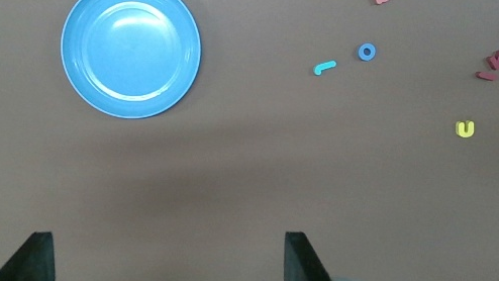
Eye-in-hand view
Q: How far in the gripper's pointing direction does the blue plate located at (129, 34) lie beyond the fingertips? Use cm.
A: ~41.7 centimeters
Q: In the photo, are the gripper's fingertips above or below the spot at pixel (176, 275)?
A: Above
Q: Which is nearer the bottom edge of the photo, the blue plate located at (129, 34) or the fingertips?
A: The fingertips
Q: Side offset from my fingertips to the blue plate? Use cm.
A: Left 8.5 centimeters
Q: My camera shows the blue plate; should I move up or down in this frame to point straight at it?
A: Up
